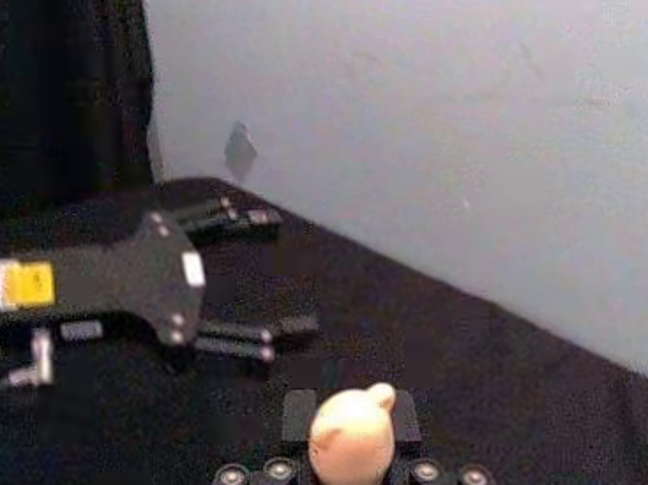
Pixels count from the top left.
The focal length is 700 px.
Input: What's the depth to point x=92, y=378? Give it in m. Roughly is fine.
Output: Somewhere near 0.49 metres.
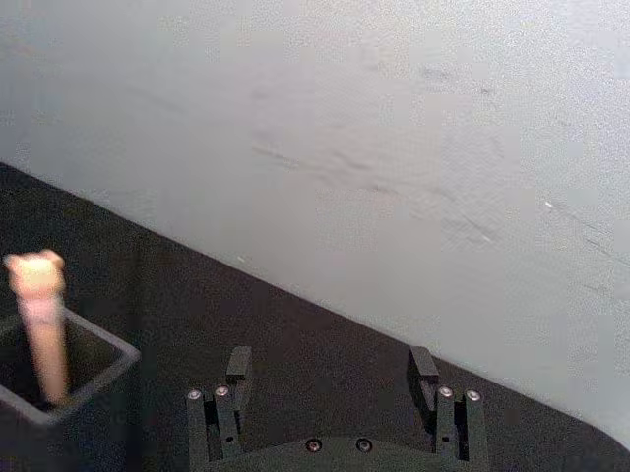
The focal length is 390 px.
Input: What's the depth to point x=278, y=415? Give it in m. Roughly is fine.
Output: Somewhere near 0.33 metres.
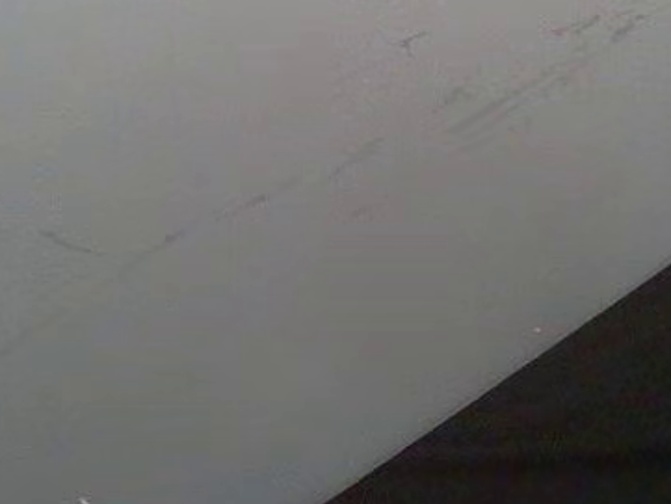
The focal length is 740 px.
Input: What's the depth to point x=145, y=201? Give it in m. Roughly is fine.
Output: Somewhere near 0.37 metres.
